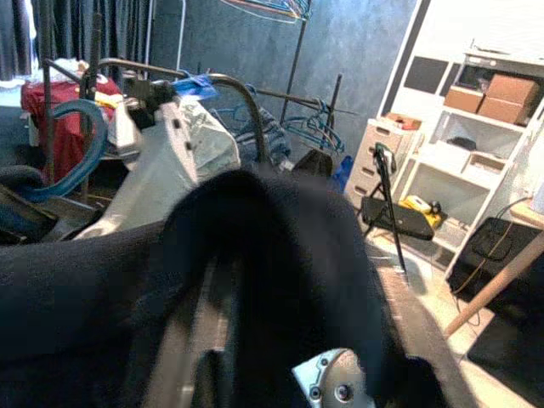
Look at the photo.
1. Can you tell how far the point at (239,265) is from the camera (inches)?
3.0 inches, roughly.
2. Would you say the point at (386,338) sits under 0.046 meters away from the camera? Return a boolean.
False
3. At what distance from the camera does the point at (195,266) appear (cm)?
Looks like 7.9 centimeters.
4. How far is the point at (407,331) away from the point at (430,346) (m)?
It's about 0.005 meters.
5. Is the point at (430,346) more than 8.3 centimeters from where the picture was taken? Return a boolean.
False
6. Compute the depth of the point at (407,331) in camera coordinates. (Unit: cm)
6.6 centimeters from the camera.
